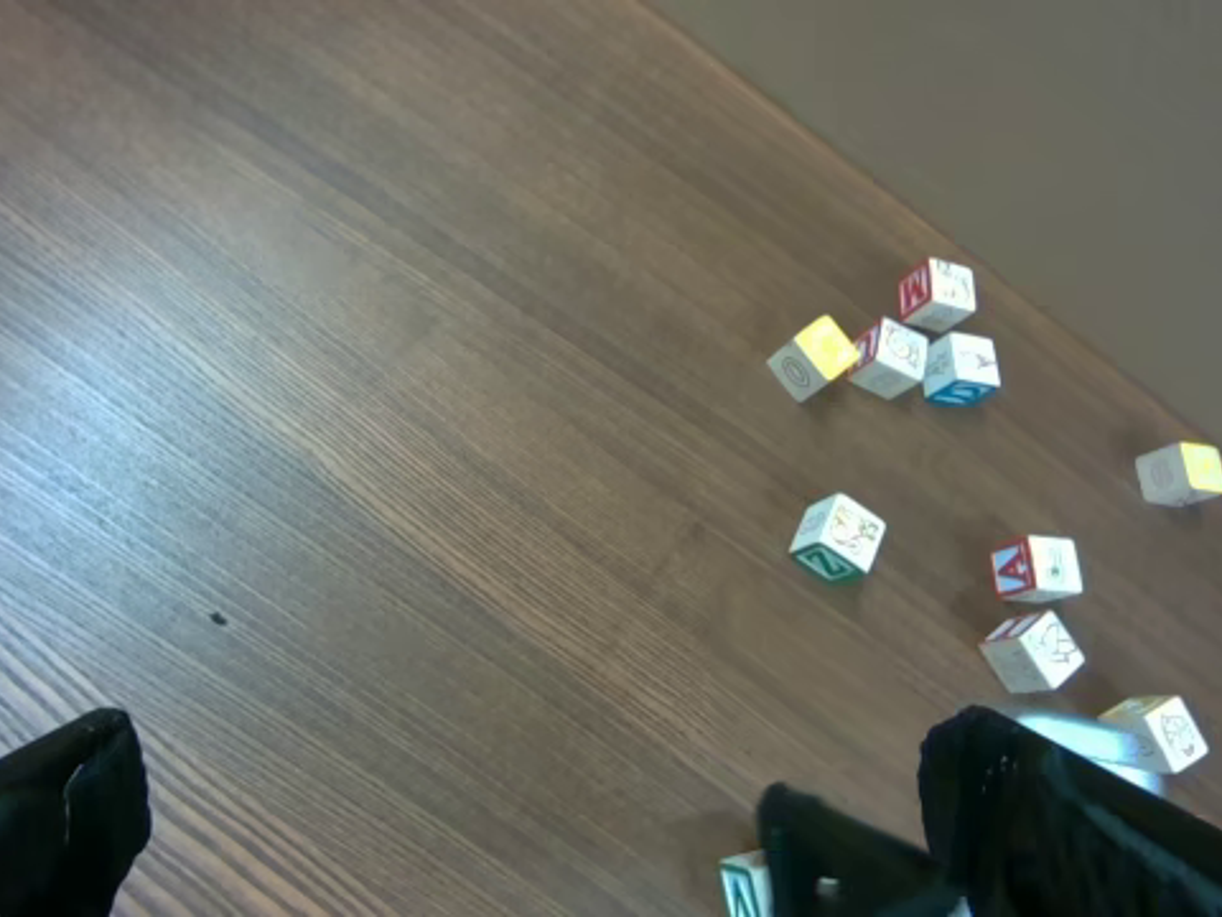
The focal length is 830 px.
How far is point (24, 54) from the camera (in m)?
0.402
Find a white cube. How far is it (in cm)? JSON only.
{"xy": [1154, 717], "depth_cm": 41.9}
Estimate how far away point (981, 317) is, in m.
0.525
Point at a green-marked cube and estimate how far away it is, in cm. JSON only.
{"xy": [843, 531], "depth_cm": 40.4}
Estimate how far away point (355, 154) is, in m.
0.435
